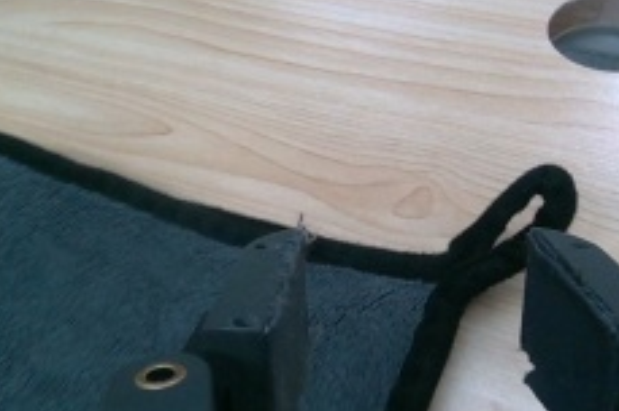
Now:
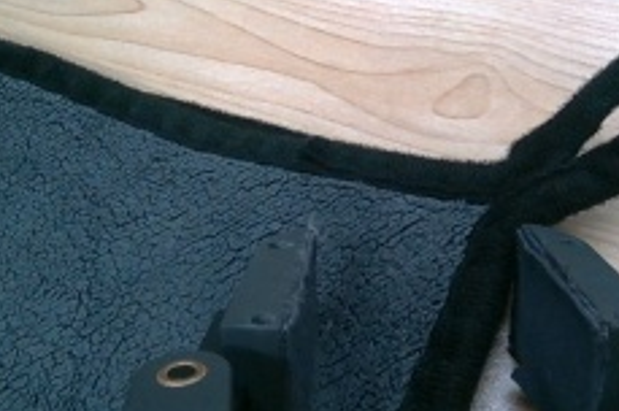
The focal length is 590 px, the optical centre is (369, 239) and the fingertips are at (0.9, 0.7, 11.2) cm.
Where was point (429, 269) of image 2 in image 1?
[400, 326]
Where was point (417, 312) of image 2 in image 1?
[392, 355]
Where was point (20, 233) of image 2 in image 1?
[95, 307]
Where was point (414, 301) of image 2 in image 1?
[390, 348]
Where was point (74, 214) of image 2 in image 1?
[137, 293]
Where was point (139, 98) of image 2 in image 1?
[183, 206]
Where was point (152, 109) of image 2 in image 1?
[194, 214]
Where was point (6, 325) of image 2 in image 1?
[90, 375]
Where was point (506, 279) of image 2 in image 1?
[446, 331]
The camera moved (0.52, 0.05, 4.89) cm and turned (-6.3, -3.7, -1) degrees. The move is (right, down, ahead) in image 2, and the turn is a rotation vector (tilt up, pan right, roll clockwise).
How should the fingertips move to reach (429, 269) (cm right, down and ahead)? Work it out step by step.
In image 1: (400, 326)
Lens distortion: small
Without the rotation = (400, 326) rotated by (6.3, 3.7, 1) degrees = (437, 262)
Disparity in x = 437 - 429 = 8 px, too small to triangulate
Estimated depth ≈ 9.7 cm
Right of the camera = (x - centre x) * depth / focal length = (429 - 369) * 9.7 / 590 = 1.0 cm
Down from the camera = (y - centre y) * depth / focal length = (269 - 239) * 9.7 / 590 = 0.5 cm
From the fingertips = (right, down, depth) - fingertips = (1.0, 0.5, 9.7) - (0.9, 0.7, 11.2) = (0.1, -0.2, -1.5) cm
Between the fingers? yes
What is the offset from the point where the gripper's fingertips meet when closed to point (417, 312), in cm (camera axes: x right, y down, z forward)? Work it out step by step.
In image 1: (392, 355)
Lens distortion: small
Without the rotation = (392, 355) rotated by (6.3, 3.7, 1) degrees = (428, 290)
Disparity in y = 290 - 312 = -22 px
Pixels from centre = 290 - 239 = 51 px
Depth = (focal length * move down - pixels from centre * move ahead) / disparity = (590 * 0.05 - 51 * 4.89) / (-22) = (29.5 - 249.39) / (-22) = -219.89 / (-22) = 10.0 cm
Right of the camera = (x - centre x) * depth / focal length = (417 - 369) * 10.0 / 590 = 0.8 cm
Down from the camera = (y - centre y) * depth / focal length = (312 - 239) * 10.0 / 590 = 1.2 cm
From the fingertips = (right, down, depth) - fingertips = (0.8, 1.2, 10.0) - (0.9, 0.7, 11.2) = (-0.1, 0.5, -1.2) cm
Between the fingers? yes
